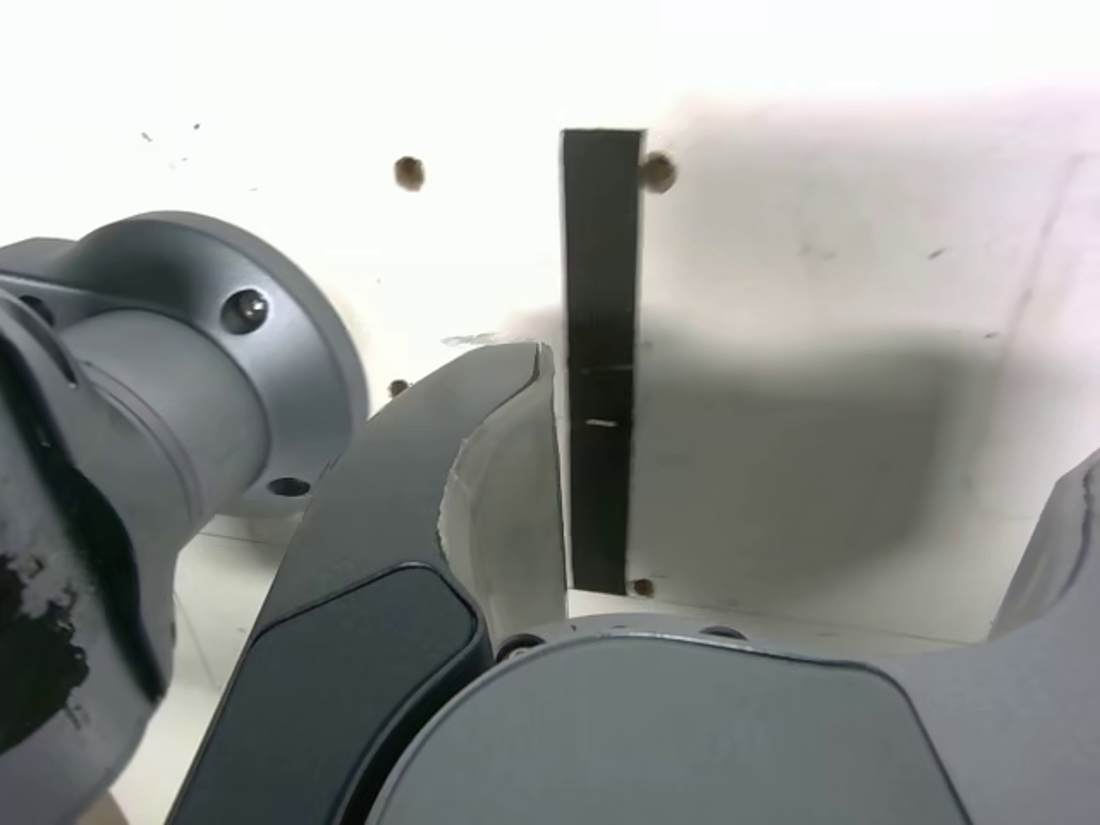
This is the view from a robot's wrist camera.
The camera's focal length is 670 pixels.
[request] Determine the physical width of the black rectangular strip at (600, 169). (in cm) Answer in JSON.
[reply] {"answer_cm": 1.8}
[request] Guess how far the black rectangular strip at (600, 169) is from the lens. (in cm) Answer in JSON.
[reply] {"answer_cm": 16.4}
